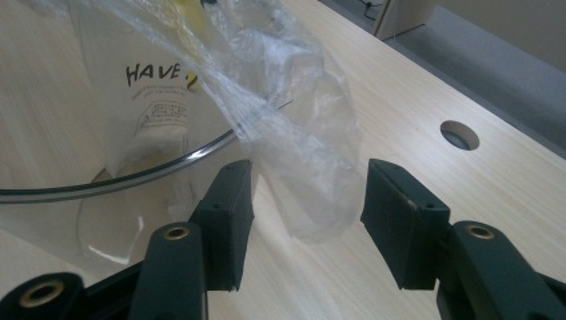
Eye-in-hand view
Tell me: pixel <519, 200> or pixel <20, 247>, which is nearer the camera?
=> pixel <20, 247>
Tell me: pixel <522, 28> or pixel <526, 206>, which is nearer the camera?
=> pixel <526, 206>
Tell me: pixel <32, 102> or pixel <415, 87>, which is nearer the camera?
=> pixel <32, 102>
